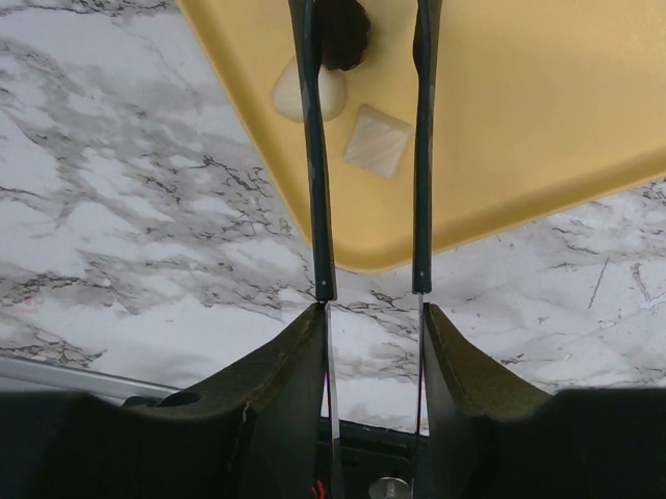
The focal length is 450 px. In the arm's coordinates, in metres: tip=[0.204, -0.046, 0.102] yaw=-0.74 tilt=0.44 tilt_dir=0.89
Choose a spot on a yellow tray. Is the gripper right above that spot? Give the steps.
Yellow tray: at (598, 93)
Going straight down, the gripper lands at: (385, 217)
Error right in the image ≈ 0.096 m
Error up in the image ≈ 0.061 m
Image right, in the arm's axes = (cos(yaw), sin(yaw)) = (cos(-0.74), sin(-0.74)) = (0.738, -0.674)
Image up, in the arm's axes = (-sin(yaw), cos(yaw)) = (0.674, 0.738)
Move = error right × image right + error up × image up = 0.096 × (0.738, -0.674) + 0.061 × (0.674, 0.738) = (0.112, -0.020) m
Goal = tip + move = (0.204, -0.046) + (0.112, -0.020) = (0.316, -0.066) m
Length of the move = √(0.112² + (-0.020)²) = 0.114 m
Lined up (within 0.02 m)? 0.114 ≥ 0.02, so no
